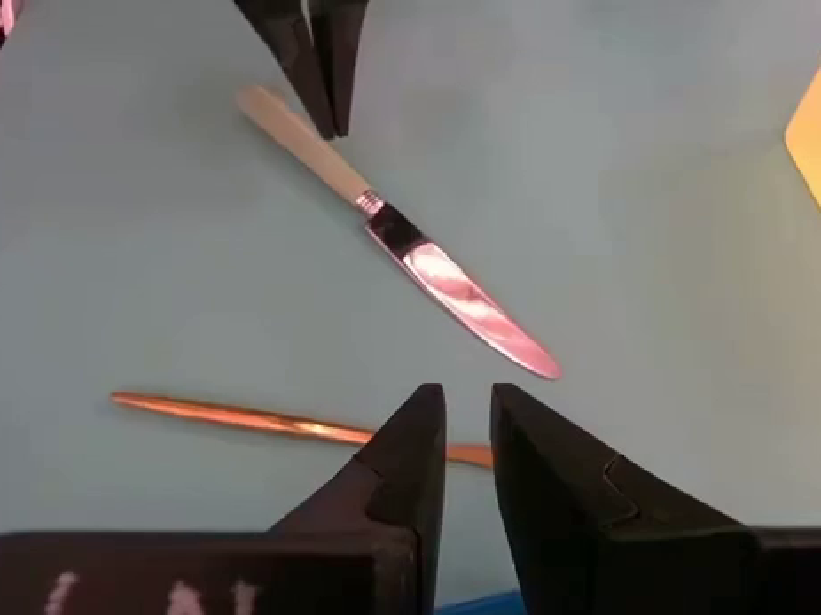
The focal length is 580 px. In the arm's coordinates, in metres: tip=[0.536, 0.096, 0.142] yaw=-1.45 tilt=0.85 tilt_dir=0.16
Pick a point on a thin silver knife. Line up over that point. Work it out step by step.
Thin silver knife: at (421, 257)
Spot straight below the gripper: (465, 513)
Gap right in the picture ≈ -0.017 m
Gap up in the picture ≈ 0.104 m
Picture right, in the arm's axes = (cos(yaw), sin(yaw)) = (cos(-1.45), sin(-1.45)) = (0.121, -0.993)
Picture up, in the arm's axes = (-sin(yaw), cos(yaw)) = (0.993, 0.121)
Move = gap right · picture right + gap up · picture up = -0.017 · (0.121, -0.993) + 0.104 · (0.993, 0.121) = (0.101, 0.029) m
Goal = tip + move = (0.536, 0.096) + (0.101, 0.029) = (0.637, 0.125) m
Distance to move = √(0.101² + 0.029²) = 0.105 m
Lined up already (within 0.02 m)? 0.105 ≥ 0.02, so no
